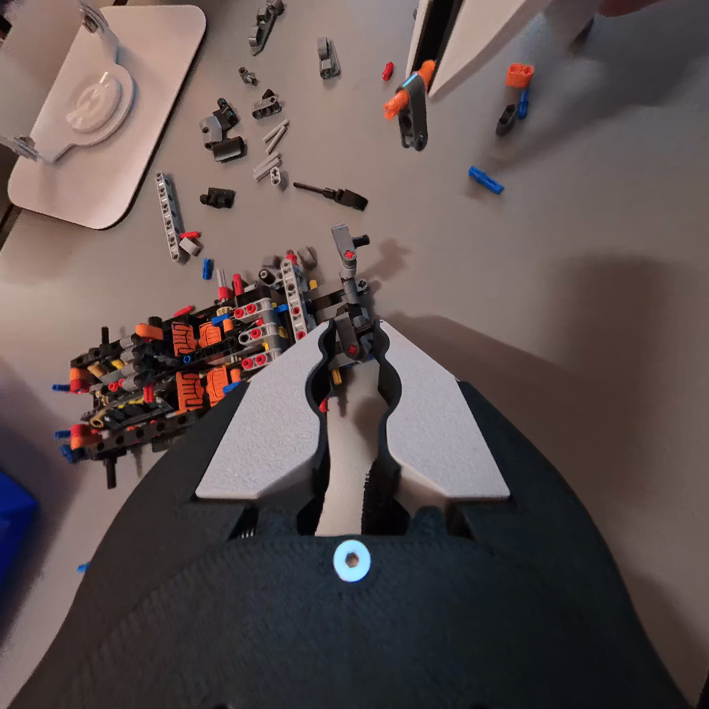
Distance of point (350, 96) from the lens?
Approximately 22.2 centimeters.

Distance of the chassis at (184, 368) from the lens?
Approximately 18.1 centimeters.

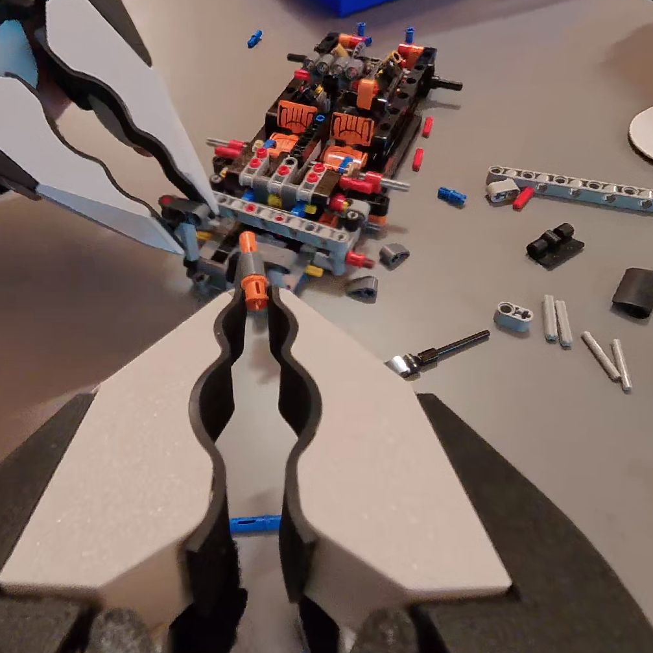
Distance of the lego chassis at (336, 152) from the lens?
Approximately 28.6 centimeters.

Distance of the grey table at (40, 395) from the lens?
Approximately 22.8 centimeters.

